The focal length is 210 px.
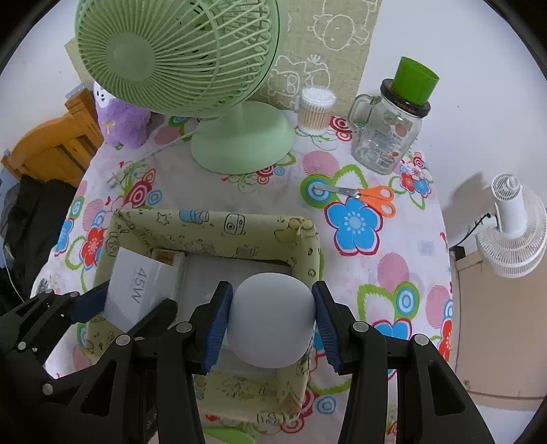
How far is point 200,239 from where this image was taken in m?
0.191

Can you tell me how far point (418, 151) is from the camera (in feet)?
1.068

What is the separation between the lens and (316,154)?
1.013 ft

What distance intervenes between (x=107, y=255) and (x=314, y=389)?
0.261 m

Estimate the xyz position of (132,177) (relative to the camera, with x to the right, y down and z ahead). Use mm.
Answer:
(-243, -97, 298)

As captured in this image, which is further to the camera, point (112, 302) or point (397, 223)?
point (397, 223)

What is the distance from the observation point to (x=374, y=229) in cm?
26.2

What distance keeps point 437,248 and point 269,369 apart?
29.1 cm

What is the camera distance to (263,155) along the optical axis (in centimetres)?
29.3

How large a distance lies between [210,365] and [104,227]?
32.6cm

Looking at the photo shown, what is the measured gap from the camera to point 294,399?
0.111m

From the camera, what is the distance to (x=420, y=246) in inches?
9.92

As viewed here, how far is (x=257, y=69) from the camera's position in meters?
0.126

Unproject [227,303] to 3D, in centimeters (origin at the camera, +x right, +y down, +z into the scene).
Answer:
(-2.3, 3.6, 10.3)

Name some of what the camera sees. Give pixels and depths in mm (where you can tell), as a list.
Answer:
- white fan [513,232]
- green cup [416,81]: 147 mm
- cotton swab tub [315,109]: 274 mm
- charger [137,290]: 110 mm
- rounded pale grey case [272,318]: 100 mm

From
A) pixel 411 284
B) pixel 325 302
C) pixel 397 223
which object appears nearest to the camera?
pixel 325 302

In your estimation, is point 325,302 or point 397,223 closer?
point 325,302

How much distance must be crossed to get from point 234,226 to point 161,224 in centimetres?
6.9
